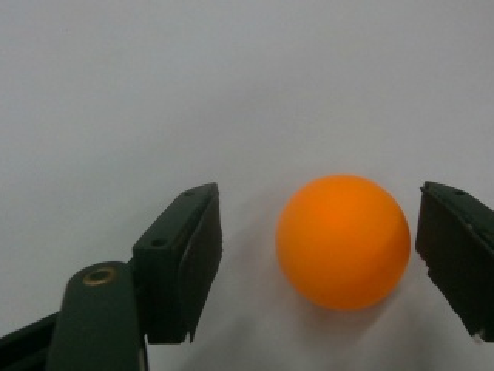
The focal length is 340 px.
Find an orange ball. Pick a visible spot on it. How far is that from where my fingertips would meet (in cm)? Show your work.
Where the fingertips would meet: pixel (316, 207), depth ≈ 11.4 cm
Orange ball: pixel (343, 234), depth ≈ 8.8 cm
Ahead = object depth - fingertip depth = 8.8 - 11.4 = -2.6 cm
Right of the fingertips ≈ 0.5 cm
Down from the fingertips ≈ 0.5 cm
Straight-line distance = √(ahead² + right² + down²) = √((-2.6)² + 0.5² + 0.5²) = 2.7 cm
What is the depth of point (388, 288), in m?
0.09
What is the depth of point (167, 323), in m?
0.07
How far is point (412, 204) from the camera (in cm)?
13.4
